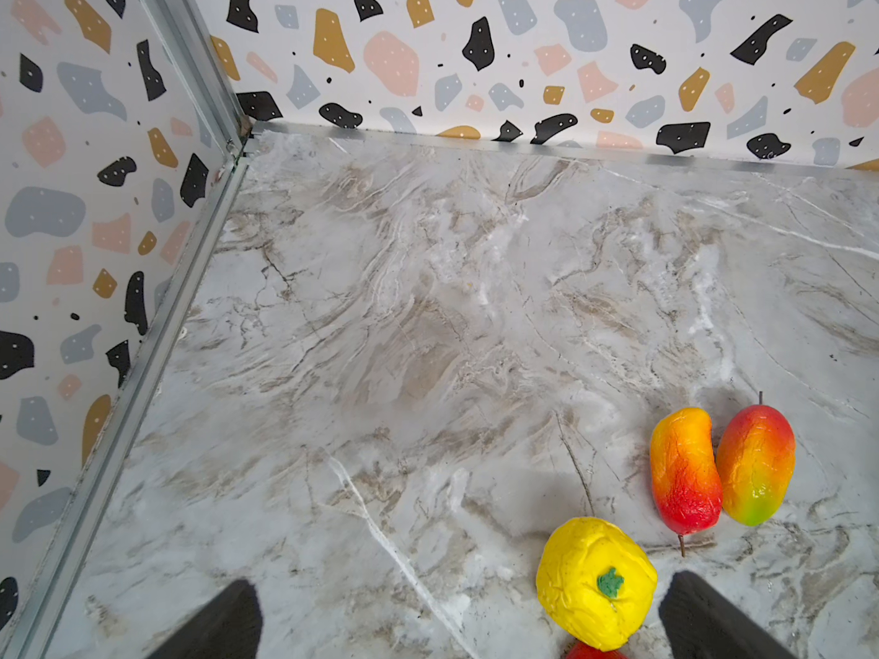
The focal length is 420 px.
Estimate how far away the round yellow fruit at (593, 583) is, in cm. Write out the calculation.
Physical size ≈ 6.0 cm
Opposite edges: (560, 625), (630, 538)
Apparent size = √((630 − 560)² + (625 − 538)²) = 112 px
Depth = focal length × physical size ÷ apparent size = 420 × 6.0 ÷ 112 = 22.5 cm
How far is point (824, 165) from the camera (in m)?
0.500
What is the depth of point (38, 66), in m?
0.302
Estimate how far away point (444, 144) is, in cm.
47.8
